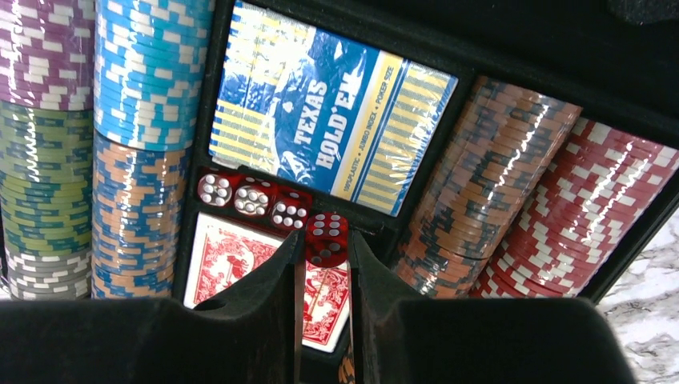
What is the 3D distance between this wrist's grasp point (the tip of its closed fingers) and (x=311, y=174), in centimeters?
2.9

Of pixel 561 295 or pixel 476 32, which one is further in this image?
pixel 561 295

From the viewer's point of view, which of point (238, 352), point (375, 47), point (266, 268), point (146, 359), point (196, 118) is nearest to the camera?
point (146, 359)

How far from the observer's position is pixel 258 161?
0.507 feet

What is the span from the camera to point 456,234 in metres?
0.140

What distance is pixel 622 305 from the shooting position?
20.2 centimetres

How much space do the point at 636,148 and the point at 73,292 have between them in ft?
0.865

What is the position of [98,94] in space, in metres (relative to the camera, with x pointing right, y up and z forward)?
(-0.092, 0.038, 0.131)

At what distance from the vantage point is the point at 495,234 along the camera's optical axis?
0.460 ft

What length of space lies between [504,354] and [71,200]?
0.190m

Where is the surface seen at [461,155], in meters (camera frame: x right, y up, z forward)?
(0.047, 0.015, 0.135)

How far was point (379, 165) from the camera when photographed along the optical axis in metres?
0.151

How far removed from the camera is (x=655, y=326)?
0.206 metres

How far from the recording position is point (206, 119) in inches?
5.95

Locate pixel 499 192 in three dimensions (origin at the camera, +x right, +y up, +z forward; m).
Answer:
(0.060, 0.001, 0.131)

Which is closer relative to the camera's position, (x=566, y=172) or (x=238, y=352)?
(x=238, y=352)

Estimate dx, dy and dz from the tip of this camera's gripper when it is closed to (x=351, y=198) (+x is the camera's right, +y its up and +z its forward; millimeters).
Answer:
(10, 17, 9)

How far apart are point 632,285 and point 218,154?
0.235 m

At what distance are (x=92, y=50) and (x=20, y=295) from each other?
13.1 centimetres

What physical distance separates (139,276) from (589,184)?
200 mm

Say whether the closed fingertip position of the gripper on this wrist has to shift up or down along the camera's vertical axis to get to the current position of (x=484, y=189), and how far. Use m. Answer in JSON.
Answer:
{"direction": "up", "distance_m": 0.021}

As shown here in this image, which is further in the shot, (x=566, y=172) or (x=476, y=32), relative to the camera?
(x=566, y=172)

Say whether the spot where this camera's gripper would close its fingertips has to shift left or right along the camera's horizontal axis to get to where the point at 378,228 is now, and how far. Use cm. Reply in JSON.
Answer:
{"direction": "right", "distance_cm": 2.3}

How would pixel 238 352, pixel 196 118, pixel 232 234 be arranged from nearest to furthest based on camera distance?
1. pixel 238 352
2. pixel 196 118
3. pixel 232 234

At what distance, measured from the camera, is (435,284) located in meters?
0.150

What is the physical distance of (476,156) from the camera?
0.131m

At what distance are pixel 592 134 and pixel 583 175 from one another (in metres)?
0.015
